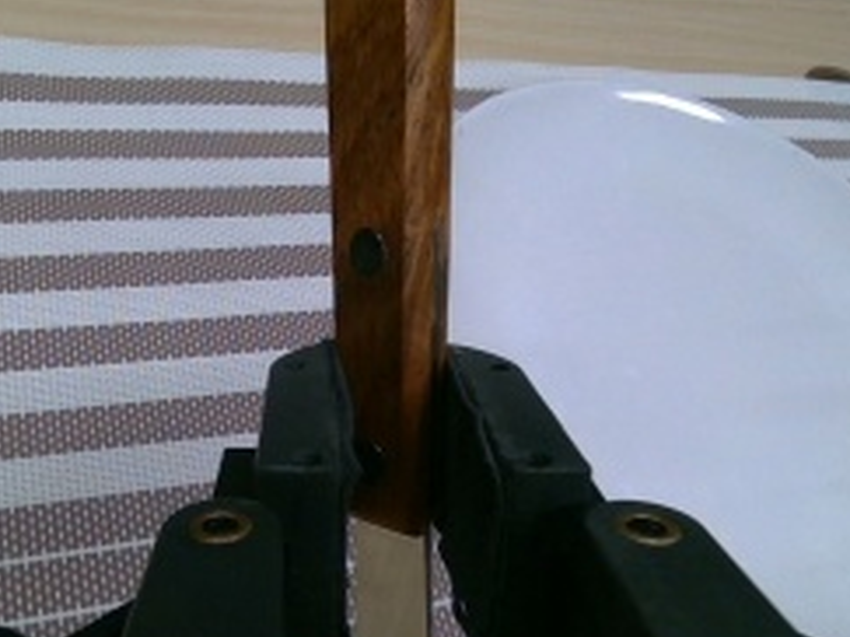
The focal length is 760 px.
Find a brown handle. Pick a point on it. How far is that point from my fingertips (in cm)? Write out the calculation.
Where the fingertips would meet: pixel (393, 425), depth: about 11.4 cm
Brown handle: pixel (397, 295), depth: about 9.1 cm
Ahead = object depth - fingertip depth = 9.1 - 11.4 = -2.3 cm
Right of the fingertips: about -0.1 cm
Down from the fingertips: about -1.7 cm
Straight-line distance = sqrt(ahead^2 + right^2 + down^2) = sqrt((-2.3)^2 + (-0.1)^2 + (-1.7)^2) = 2.9 cm
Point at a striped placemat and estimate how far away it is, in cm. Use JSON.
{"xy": [134, 169], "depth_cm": 21.8}
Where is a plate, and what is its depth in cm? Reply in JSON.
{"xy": [743, 337], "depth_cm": 23.6}
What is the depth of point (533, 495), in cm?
7.6
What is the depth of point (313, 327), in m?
0.206
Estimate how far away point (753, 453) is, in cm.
21.5
